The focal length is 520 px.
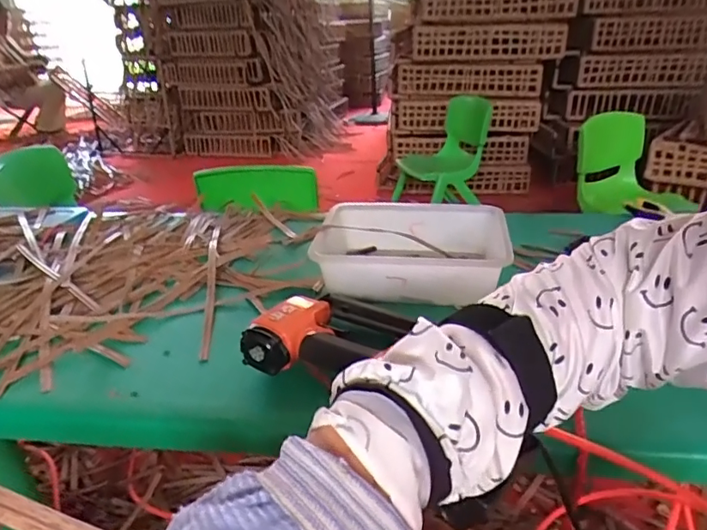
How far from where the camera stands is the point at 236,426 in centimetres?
55.2

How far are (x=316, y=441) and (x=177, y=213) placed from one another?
98.0 cm

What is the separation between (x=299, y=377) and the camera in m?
0.59

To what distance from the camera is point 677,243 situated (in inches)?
9.83

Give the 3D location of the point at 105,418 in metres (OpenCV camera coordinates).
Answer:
(-0.273, 0.169, 0.573)

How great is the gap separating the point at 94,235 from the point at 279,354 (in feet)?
2.03

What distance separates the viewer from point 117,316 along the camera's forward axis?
735mm

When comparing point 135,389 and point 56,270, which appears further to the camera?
point 56,270

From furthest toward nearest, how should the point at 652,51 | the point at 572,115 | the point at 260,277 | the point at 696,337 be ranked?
1. the point at 572,115
2. the point at 652,51
3. the point at 260,277
4. the point at 696,337

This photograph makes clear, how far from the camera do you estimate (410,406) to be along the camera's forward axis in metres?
0.23

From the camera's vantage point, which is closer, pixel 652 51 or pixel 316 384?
pixel 316 384

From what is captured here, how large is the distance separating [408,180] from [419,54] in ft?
1.82

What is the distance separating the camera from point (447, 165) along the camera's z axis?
7.173 ft

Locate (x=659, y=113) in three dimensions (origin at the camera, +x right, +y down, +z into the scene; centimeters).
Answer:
(122.4, -60.6, 207.9)

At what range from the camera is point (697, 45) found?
1.93 m

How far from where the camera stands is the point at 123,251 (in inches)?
36.25

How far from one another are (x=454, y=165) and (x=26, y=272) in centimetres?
171.3

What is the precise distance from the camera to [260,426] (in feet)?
1.81

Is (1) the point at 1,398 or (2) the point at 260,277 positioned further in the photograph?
(2) the point at 260,277

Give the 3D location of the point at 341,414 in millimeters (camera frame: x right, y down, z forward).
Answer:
(-5, 64, 222)

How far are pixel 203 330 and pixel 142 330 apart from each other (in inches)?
3.52

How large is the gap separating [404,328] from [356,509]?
1.477 ft

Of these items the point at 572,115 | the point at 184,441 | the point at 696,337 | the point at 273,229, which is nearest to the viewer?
the point at 696,337
